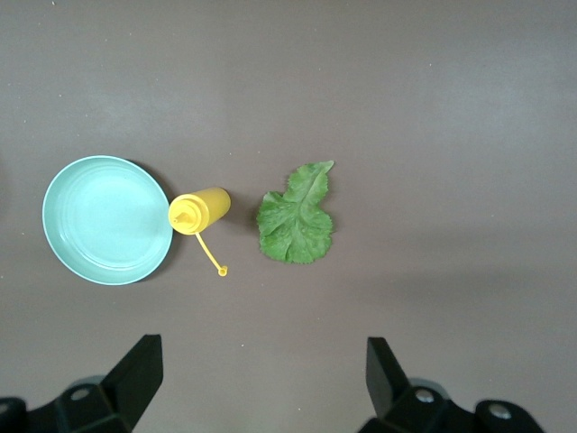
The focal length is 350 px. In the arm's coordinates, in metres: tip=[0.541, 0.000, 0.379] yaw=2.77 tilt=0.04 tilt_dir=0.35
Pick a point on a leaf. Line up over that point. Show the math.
Leaf: at (295, 229)
Spot straight below the gripper: (288, 222)
Error right in the picture: about 0.011 m
Error up in the picture: about -0.011 m
Picture right, in the arm's axes = (cos(yaw), sin(yaw)) = (cos(2.77), sin(2.77)) = (-0.932, 0.363)
Picture up, in the arm's axes = (-sin(yaw), cos(yaw)) = (-0.363, -0.932)
Move = error right * picture right + error up * picture up = 0.011 * (-0.932, 0.363) + (-0.011) * (-0.363, -0.932) = (-0.006, 0.014) m
Goal = tip + move = (0.541, 0.000) + (-0.006, 0.014) = (0.535, 0.014) m
Length of the move = sqrt((-0.006)^2 + 0.014^2) = 0.015 m
Lined up before moving (within 0.02 m)? 0.015 < 0.02, so yes
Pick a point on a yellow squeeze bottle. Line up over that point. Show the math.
Yellow squeeze bottle: at (195, 211)
Spot straight below the gripper: (288, 222)
Error right in the picture: about -0.099 m
Error up in the picture: about 0.036 m
Picture right, in the arm's axes = (cos(yaw), sin(yaw)) = (cos(2.77), sin(2.77)) = (-0.932, 0.363)
Picture up, in the arm's axes = (-sin(yaw), cos(yaw)) = (-0.363, -0.932)
Move = error right * picture right + error up * picture up = -0.099 * (-0.932, 0.363) + 0.036 * (-0.363, -0.932) = (0.079, -0.069) m
Goal = tip + move = (0.541, 0.000) + (0.079, -0.069) = (0.620, -0.069) m
Length of the move = sqrt(0.079^2 + (-0.069)^2) = 0.105 m
Lined up before moving (within 0.02 m)? 0.105 >= 0.02, so no
